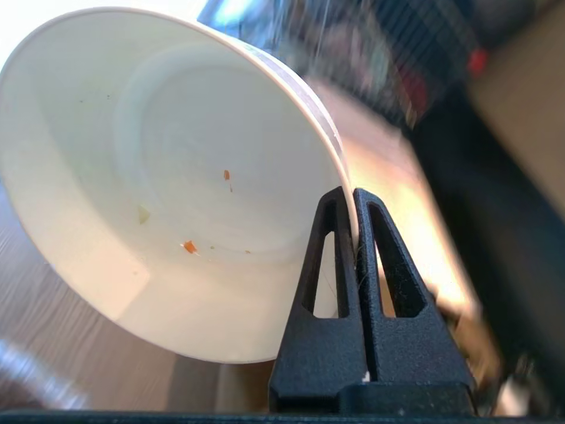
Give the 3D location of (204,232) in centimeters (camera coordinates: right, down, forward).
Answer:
(-4.2, 1.2, 21.5)

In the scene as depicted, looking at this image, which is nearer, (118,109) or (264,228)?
(118,109)

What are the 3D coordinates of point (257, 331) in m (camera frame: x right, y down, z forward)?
(-0.012, 0.061, 0.196)

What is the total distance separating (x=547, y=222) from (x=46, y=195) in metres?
0.870

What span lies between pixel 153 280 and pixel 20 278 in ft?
1.853

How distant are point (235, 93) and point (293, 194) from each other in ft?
0.173

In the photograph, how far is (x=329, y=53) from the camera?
42.54 inches

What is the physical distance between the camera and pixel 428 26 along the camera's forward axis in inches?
41.56

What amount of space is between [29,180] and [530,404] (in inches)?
23.99

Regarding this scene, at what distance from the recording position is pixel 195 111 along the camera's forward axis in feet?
0.573

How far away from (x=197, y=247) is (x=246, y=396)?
52.5 centimetres

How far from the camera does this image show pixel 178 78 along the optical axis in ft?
0.545

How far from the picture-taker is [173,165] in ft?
0.645

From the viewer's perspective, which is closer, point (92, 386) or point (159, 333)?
point (159, 333)

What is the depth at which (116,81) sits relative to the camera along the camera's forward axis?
0.161 m

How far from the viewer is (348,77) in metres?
1.131

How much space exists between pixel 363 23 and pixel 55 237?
1.072 meters

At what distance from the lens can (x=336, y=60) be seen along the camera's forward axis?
1097 millimetres

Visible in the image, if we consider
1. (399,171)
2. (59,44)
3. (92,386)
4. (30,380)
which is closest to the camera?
(59,44)

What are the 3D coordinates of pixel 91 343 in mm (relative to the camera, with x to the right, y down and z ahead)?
(-304, 211, 637)

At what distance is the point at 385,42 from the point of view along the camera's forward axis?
1.079 m

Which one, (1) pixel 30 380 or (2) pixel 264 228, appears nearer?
(2) pixel 264 228

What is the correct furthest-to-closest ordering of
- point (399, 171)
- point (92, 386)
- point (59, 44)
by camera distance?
point (399, 171)
point (92, 386)
point (59, 44)
